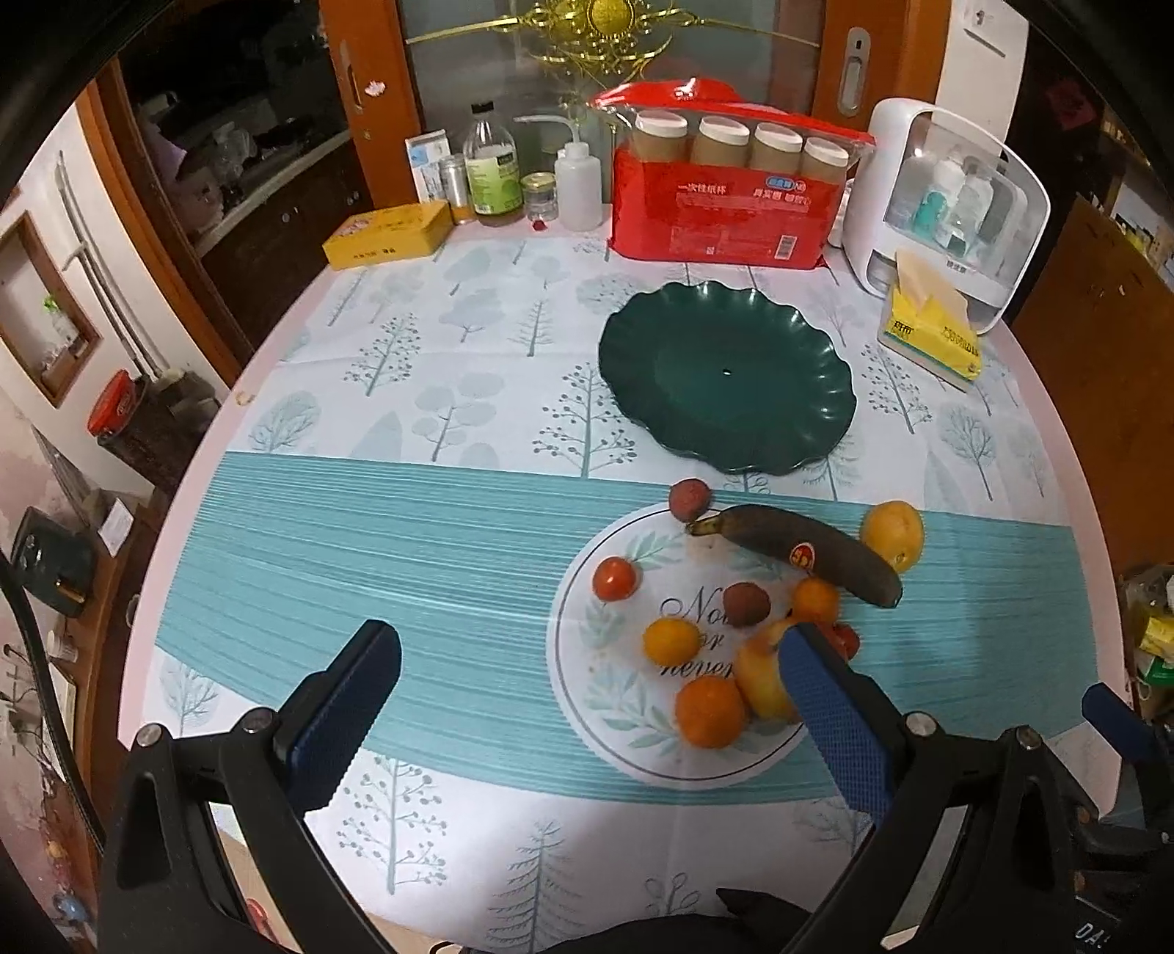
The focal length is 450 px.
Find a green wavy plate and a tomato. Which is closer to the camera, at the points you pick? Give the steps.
Green wavy plate: pixel (723, 372), depth ≈ 39.5 cm
Tomato: pixel (617, 577), depth ≈ 28.8 cm
Comparison: 28.8 < 39.5
Closer to the camera: tomato
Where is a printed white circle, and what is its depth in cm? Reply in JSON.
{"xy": [613, 693], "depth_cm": 27.1}
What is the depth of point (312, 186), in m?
1.139
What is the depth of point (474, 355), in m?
0.426
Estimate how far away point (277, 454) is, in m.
0.379
